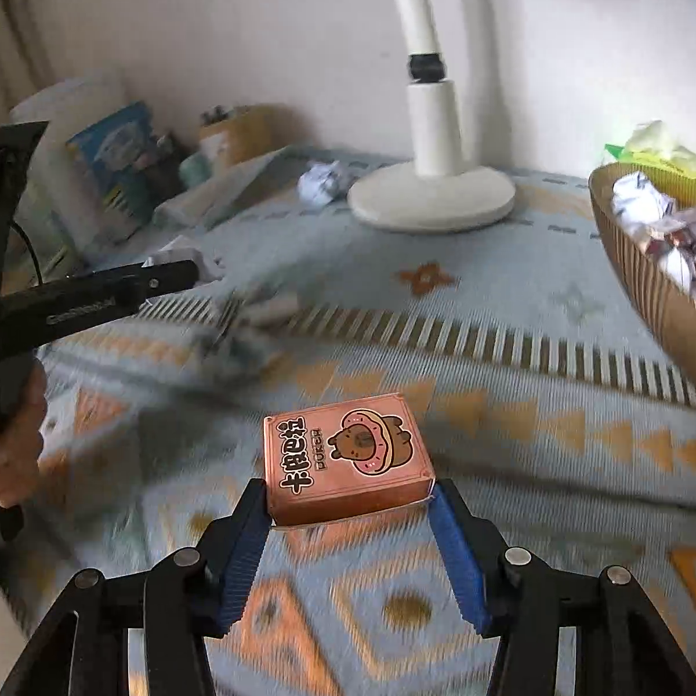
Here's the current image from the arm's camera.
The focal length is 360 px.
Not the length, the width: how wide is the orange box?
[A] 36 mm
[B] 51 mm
B
